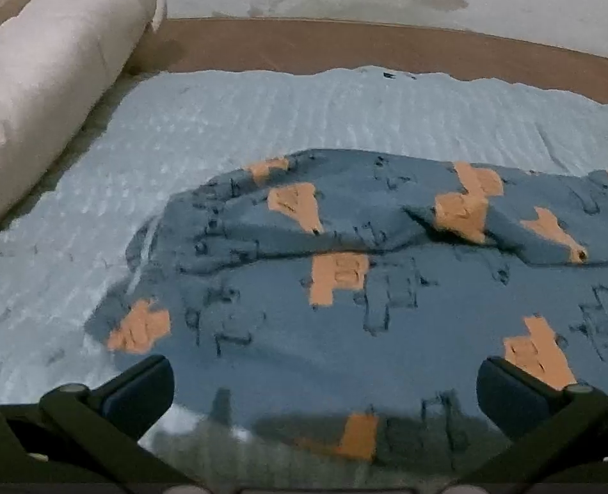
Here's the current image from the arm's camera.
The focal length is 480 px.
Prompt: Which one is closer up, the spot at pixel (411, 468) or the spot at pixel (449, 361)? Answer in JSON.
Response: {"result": "spot at pixel (411, 468)"}

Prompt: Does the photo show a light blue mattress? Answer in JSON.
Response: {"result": true}

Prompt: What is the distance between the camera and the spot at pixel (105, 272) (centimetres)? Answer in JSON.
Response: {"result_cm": 37.5}

